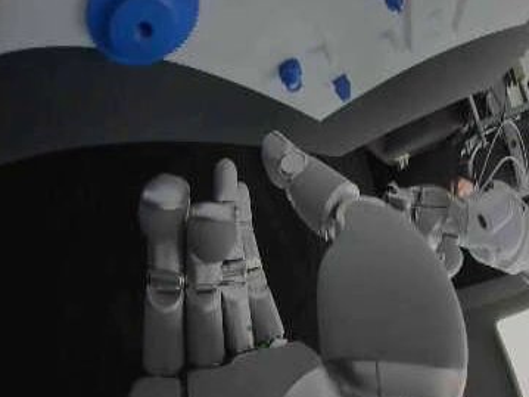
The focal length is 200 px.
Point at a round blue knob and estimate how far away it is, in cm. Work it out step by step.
Pixel: (289, 71)
Endpoints: (290, 59), (290, 90)
Span in the image = 90 − 59 = 31 px
Physical span ≈ 2.4 cm
Depth = focal length × physical span / span in the image = 200 × 2.4 / 31 = 15.5 cm
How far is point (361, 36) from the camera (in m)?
0.151
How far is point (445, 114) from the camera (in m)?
0.992
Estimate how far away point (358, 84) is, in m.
0.244
